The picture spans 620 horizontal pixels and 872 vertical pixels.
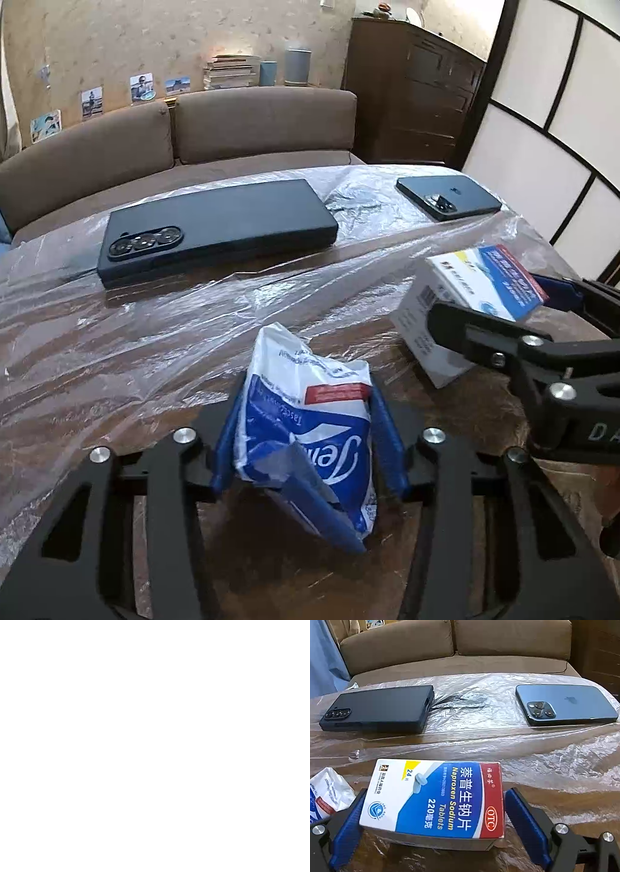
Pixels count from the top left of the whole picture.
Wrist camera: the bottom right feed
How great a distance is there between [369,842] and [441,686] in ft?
0.658

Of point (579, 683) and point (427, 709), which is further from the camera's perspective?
point (579, 683)

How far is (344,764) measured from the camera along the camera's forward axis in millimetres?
162

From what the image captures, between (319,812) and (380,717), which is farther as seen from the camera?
(380,717)

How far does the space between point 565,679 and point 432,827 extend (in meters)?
0.269

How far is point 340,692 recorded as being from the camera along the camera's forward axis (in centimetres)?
26.6

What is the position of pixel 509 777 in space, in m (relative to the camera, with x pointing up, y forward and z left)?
(-0.025, 0.146, -0.037)

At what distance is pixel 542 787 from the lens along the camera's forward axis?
5.45 inches

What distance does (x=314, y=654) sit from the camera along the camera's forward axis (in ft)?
2.751

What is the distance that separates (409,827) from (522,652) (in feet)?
4.593

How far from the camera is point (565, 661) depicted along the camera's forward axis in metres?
1.203

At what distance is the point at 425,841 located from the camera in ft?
0.289

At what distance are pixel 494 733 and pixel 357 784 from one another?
138 millimetres

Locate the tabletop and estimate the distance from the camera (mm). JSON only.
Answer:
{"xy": [586, 796], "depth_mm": 128}

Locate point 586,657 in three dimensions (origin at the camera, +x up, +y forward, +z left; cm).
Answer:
(65.3, 107.7, -94.7)

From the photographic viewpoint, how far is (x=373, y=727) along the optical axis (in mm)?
185

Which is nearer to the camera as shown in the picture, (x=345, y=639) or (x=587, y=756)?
(x=587, y=756)

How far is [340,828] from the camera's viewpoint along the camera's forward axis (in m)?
0.065
